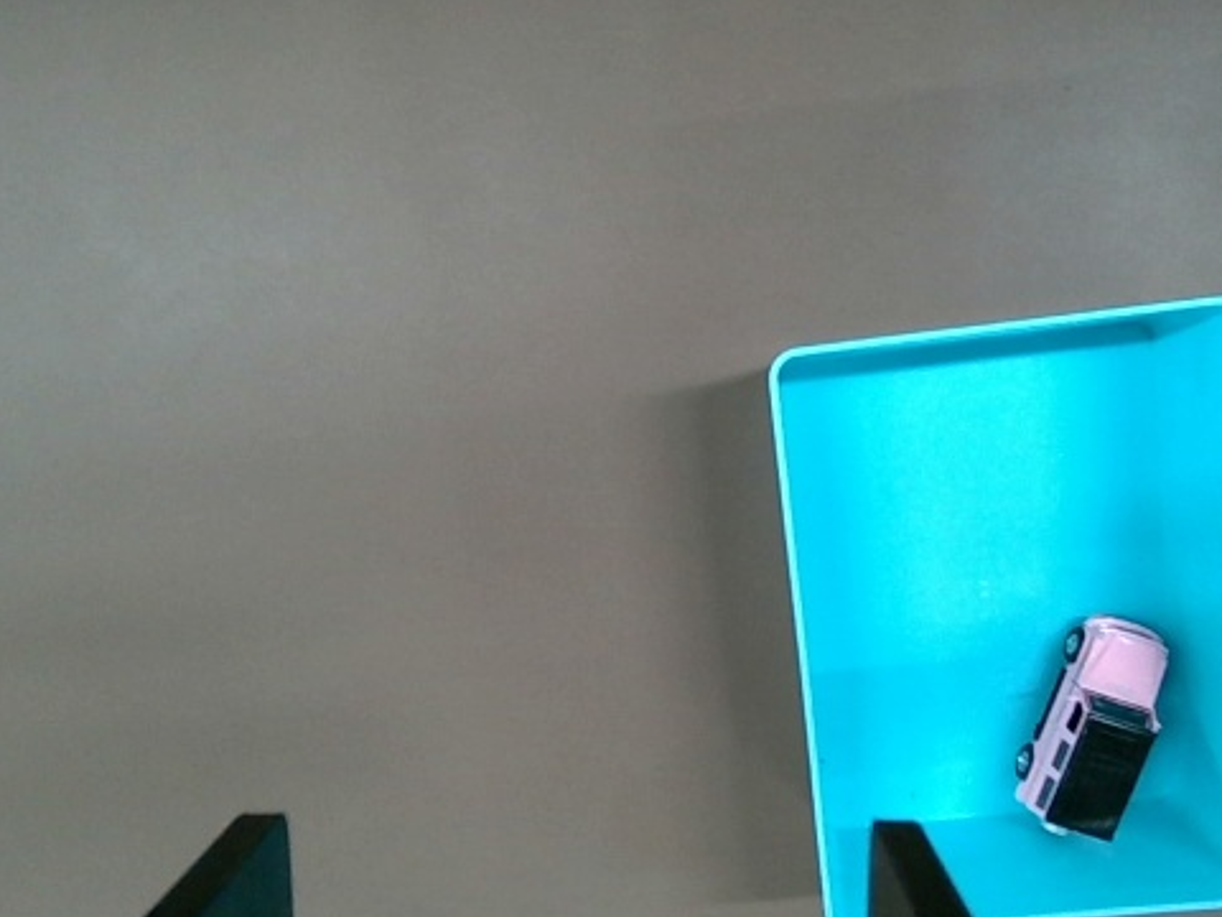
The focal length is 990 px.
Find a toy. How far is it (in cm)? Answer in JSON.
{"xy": [1083, 765], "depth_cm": 56.0}
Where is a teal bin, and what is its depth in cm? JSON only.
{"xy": [1009, 480], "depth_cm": 59.1}
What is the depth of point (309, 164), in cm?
57.9
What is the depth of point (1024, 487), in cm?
59.1
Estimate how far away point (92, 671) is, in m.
0.634
